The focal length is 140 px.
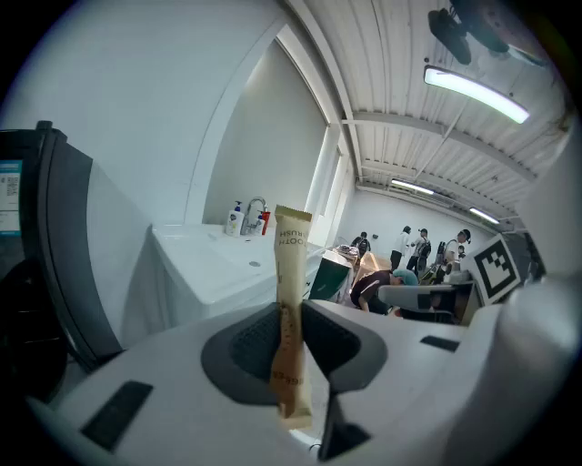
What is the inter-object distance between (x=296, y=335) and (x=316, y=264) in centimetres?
96.3

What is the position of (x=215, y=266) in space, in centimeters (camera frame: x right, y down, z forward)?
(-25.1, 10.8, 41.5)

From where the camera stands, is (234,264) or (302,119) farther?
(302,119)

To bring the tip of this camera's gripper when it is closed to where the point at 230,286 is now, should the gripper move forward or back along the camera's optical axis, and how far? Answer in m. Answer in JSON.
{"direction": "forward", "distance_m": 0.237}

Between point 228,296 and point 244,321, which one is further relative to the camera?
point 228,296

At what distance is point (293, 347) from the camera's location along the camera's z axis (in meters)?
0.094

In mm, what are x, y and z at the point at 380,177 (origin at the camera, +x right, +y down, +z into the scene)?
(2909, -1811, 3804)

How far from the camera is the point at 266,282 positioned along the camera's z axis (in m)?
0.475

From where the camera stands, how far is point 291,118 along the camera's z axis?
115.9 centimetres

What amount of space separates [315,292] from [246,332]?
1.702m

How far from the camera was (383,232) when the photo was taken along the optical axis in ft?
13.658

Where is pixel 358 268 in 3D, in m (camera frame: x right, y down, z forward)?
(1.336, 0.676, 2.494)

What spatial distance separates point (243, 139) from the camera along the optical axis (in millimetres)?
838

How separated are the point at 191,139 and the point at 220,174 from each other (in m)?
0.326

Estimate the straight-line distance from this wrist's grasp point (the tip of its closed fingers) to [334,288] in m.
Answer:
1.574

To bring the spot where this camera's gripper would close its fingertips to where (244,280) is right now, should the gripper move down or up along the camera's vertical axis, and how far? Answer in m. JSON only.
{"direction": "down", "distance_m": 0.094}

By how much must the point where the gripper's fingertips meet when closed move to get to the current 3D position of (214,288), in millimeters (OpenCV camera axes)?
(-201, 84, 197)

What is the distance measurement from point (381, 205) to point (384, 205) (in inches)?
3.77

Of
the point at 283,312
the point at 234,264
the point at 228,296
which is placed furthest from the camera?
the point at 234,264

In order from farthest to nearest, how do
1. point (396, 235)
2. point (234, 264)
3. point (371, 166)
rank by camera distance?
point (396, 235), point (371, 166), point (234, 264)

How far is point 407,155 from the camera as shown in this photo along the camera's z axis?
220.1cm

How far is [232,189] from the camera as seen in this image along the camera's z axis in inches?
35.85

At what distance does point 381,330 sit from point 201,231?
0.774 meters

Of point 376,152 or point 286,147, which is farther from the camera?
point 376,152

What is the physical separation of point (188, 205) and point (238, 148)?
545mm

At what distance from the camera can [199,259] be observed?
0.411 m

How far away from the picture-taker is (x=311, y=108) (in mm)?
1372
